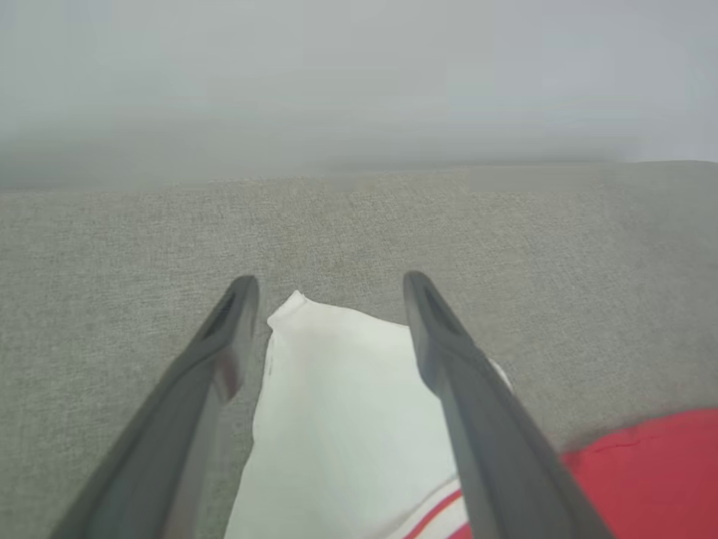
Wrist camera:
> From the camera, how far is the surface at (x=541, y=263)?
Roughly 11.3 in.
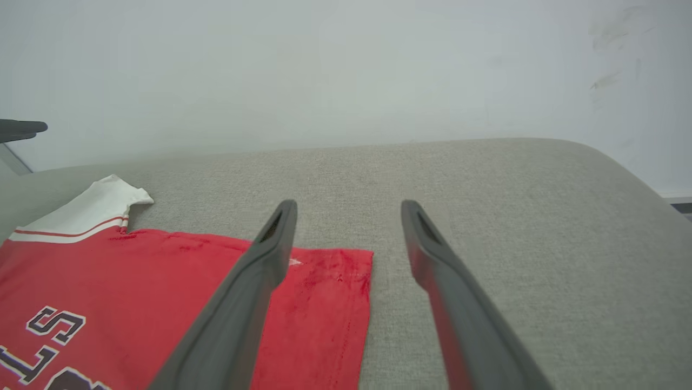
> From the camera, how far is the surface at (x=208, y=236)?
Roughly 10.6 in.
